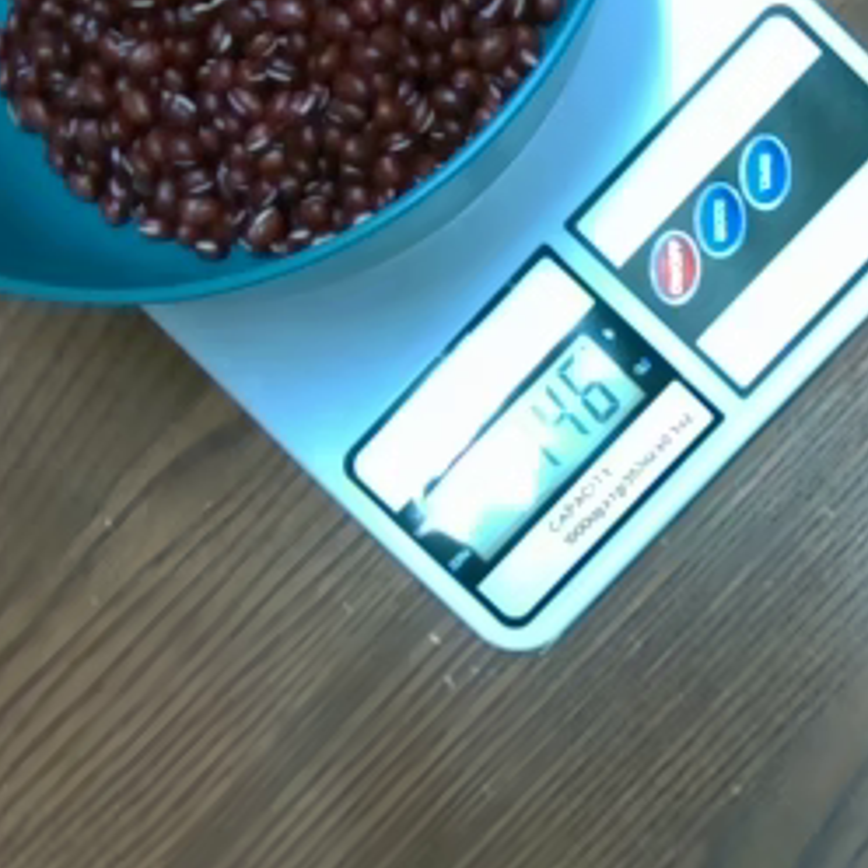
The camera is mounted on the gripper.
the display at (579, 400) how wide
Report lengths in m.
0.020 m
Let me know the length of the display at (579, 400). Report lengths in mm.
54 mm
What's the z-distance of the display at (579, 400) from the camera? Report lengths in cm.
25.4 cm
